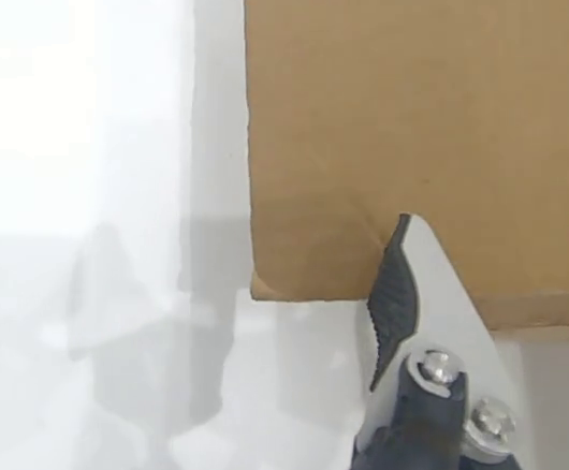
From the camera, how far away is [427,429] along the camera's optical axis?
0.083 metres

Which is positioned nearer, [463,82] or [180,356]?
[463,82]

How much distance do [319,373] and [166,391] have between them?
2.60 inches

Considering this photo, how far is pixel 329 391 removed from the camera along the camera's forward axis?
23.6 centimetres

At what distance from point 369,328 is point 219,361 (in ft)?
0.225

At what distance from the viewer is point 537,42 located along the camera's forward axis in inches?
5.63

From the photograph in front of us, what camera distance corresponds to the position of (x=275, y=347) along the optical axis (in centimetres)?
23.3

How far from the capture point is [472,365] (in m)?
0.096

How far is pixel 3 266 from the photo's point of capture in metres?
0.206

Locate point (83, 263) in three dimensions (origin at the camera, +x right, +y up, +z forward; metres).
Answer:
(-0.087, -0.014, 0.216)

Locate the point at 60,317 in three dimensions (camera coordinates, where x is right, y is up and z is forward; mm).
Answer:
(-94, -37, 209)

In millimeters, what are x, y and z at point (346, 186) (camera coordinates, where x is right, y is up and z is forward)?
(16, 13, 145)

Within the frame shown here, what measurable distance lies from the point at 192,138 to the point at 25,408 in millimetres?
142

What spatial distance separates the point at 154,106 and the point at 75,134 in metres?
0.041

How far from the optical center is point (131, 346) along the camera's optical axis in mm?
216

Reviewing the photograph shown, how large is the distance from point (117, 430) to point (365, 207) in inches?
5.53

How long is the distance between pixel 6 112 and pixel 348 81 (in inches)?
6.35

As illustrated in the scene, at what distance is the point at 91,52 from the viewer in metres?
0.238

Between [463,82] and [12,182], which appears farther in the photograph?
[12,182]

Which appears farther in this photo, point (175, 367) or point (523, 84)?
point (175, 367)

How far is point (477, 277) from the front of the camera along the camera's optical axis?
0.134m
